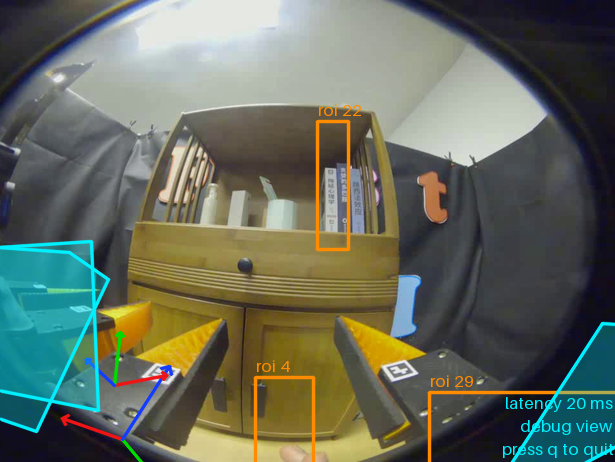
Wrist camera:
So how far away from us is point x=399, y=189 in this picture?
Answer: Point x=399, y=189 sits about 1.126m away.
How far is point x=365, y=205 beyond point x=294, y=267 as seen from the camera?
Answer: 0.316m behind.
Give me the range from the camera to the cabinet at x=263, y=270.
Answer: The camera is 0.365m from the cabinet at x=263, y=270.
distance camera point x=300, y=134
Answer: The depth is 0.742m.
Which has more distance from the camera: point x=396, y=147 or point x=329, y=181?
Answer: Point x=396, y=147.
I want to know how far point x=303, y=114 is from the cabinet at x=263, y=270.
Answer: Roughly 0.624m.
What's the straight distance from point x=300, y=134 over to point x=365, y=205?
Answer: About 0.399m apart.
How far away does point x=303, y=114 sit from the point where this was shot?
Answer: It's about 0.640m away.
